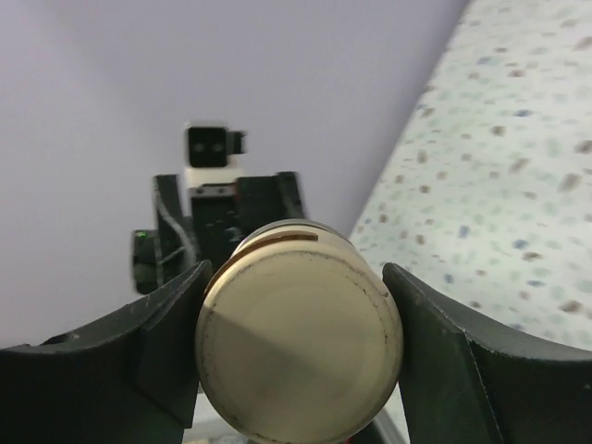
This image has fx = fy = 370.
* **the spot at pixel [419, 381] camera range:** 0.102 meters
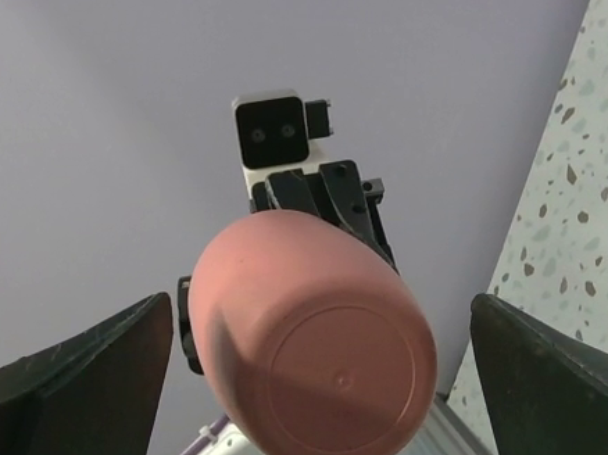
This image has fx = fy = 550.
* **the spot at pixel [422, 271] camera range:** 0.816 meters
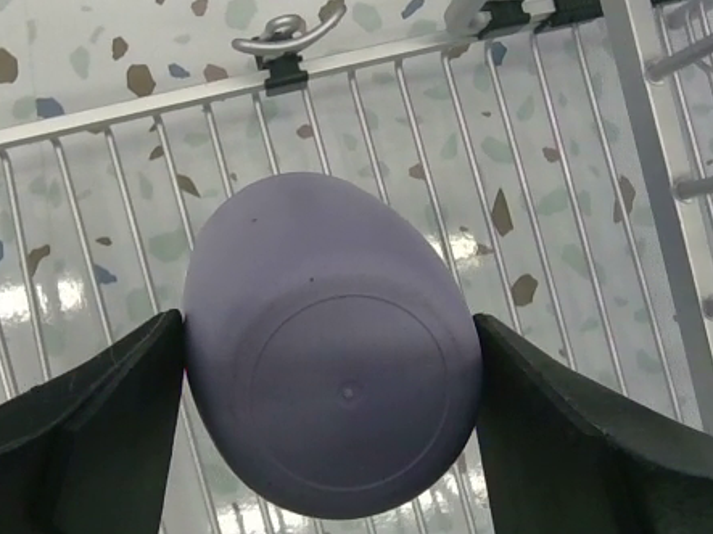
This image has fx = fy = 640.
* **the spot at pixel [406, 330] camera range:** 0.117 meters
